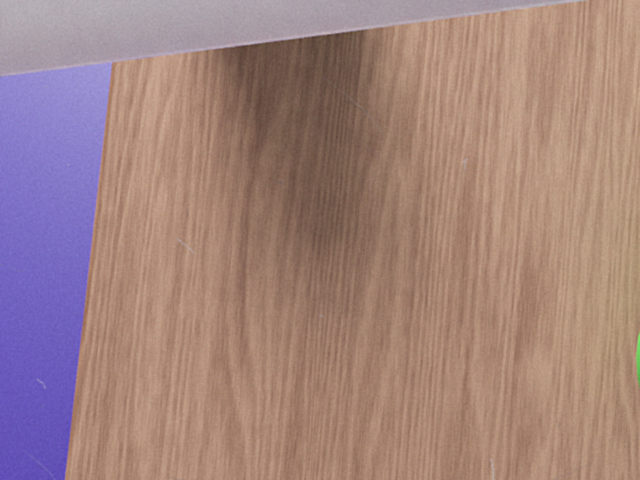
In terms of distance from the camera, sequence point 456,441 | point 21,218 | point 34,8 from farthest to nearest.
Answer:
point 21,218
point 456,441
point 34,8

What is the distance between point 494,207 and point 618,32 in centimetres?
9.8

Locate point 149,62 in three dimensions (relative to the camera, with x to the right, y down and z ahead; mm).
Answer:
(-76, -79, 1107)

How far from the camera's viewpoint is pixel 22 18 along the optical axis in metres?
0.438

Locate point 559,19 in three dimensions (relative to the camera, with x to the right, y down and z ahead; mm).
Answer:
(107, -98, 1110)

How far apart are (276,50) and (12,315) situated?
2.163ft

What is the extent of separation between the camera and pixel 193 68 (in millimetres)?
1106

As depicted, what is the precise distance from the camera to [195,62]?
1.107 meters

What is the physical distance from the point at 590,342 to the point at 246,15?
65.4 centimetres

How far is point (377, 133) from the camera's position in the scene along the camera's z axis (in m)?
1.099

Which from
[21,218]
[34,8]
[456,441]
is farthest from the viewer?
[21,218]

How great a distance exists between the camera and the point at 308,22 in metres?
0.447

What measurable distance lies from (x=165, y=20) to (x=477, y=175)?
26.00 inches

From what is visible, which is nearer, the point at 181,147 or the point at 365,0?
the point at 365,0

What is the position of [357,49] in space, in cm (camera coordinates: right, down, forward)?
(1.7, -8.5, 110.8)

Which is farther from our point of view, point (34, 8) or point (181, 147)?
point (181, 147)

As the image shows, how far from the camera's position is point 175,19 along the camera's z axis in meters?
0.441

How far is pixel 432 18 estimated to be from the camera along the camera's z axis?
17.99 inches

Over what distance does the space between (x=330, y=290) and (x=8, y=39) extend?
2.121 feet

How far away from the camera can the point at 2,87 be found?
1.760m

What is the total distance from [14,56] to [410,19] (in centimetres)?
7.2

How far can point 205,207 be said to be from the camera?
3.582 feet
